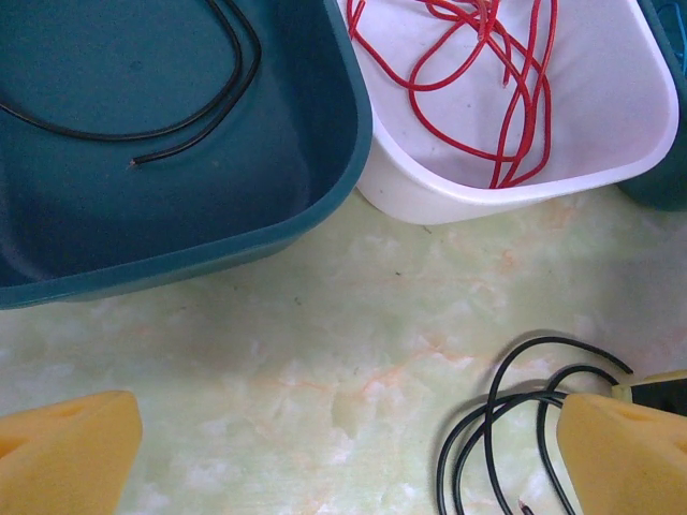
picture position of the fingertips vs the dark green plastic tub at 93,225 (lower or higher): Lower.
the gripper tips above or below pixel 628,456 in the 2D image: Above.
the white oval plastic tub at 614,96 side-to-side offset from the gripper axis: 0.140 m right.
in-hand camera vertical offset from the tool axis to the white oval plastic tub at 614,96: 0.039 m up.
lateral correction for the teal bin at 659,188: 0.176 m right.
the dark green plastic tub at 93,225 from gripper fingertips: 0.147 m.
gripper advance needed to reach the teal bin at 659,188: 0.161 m.
